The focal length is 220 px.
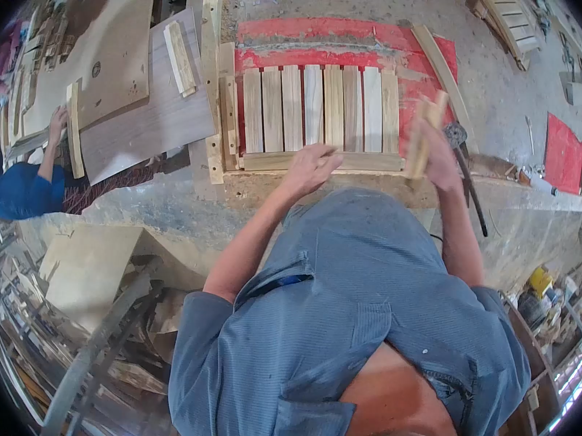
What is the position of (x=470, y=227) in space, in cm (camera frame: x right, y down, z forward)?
(34.4, 2.0, 32.8)

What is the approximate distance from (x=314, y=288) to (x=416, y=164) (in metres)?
0.322

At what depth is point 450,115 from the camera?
0.458 metres

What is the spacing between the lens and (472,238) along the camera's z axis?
0.326 m

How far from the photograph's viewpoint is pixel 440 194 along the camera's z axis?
1.198 ft

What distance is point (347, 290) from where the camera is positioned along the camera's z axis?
21.0cm

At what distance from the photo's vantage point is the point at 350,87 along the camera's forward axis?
1.550ft

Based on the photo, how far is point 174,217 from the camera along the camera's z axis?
1.542 meters

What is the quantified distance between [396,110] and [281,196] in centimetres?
37.7

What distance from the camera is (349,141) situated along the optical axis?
534 mm

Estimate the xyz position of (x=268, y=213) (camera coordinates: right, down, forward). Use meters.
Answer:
(-0.042, -0.009, 0.413)

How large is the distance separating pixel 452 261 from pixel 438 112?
281 millimetres

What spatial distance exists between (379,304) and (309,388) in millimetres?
105

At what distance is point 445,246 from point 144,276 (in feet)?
6.337

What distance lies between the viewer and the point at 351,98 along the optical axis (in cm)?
48.5

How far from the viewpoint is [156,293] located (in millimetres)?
1722

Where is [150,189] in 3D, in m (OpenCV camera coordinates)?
(-1.075, -0.214, 1.465)
